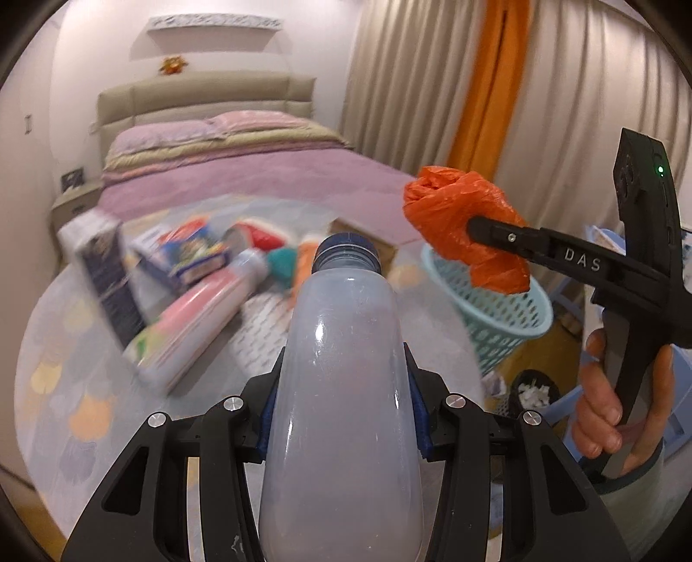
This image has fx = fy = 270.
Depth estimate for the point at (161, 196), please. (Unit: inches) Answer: 33.4 inches
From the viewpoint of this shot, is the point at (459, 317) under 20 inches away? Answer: yep
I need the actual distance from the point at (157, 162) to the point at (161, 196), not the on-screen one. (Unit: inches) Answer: 18.7 inches
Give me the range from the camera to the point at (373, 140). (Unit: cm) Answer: 225.4 centimeters
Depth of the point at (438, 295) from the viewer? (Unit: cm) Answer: 33.5 centimeters
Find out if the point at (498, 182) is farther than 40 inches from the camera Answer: yep
